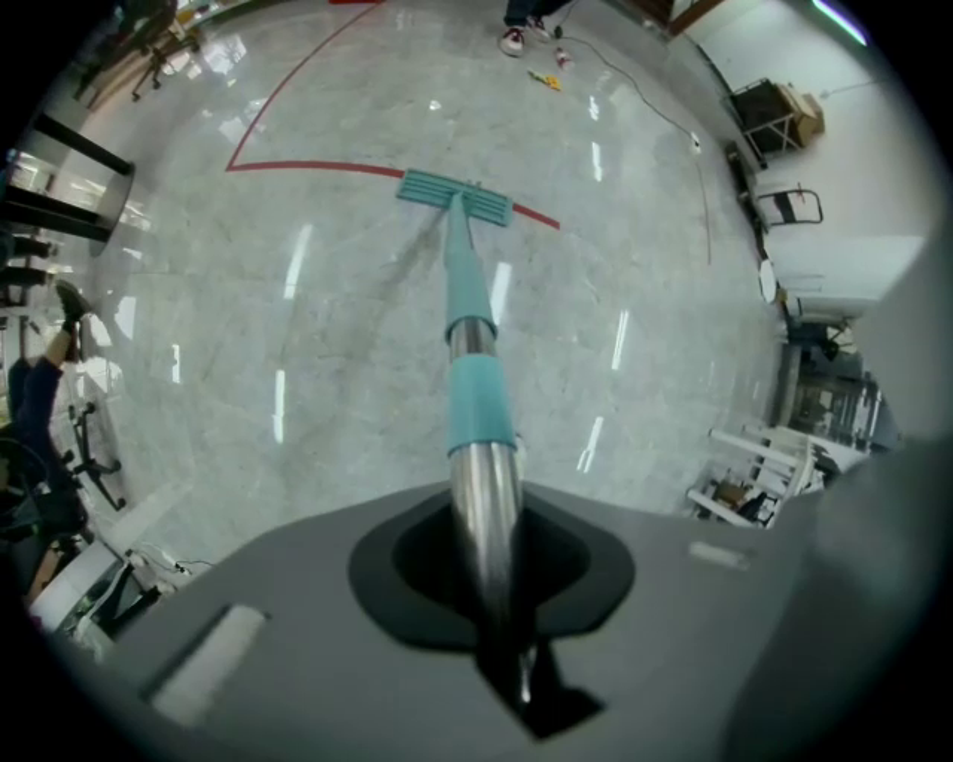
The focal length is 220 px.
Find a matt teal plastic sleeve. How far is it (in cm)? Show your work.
Location: (481, 401)
Endpoints: (450, 404), (507, 400)
Apparent span = √((507 − 450)² + (404 − 400)²) = 57 px
Real span ≈ 2.3 cm
Depth = focal length × real span ÷ apparent span = 220 × 2.3 ÷ 57 = 8.9 cm
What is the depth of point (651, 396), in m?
0.850
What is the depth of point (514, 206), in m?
0.587
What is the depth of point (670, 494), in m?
1.068
